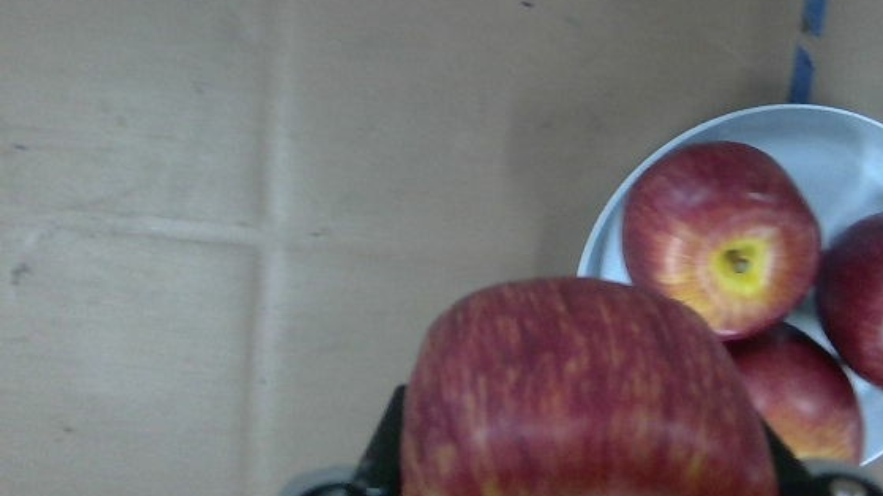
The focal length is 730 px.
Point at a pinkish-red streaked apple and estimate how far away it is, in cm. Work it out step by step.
Location: (721, 232)
Endpoints: (636, 179), (811, 287)
Apparent size = sqrt((811 - 636)^2 + (287 - 179)^2) = 206 px
Real size: about 7.8 cm
Distance = focal length * real size / apparent size = 730 * 7.8 / 206 = 27.6 cm
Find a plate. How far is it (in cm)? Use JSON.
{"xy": [855, 168], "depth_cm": 33.5}
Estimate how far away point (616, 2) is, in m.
0.327
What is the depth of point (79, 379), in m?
0.356
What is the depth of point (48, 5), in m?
0.324
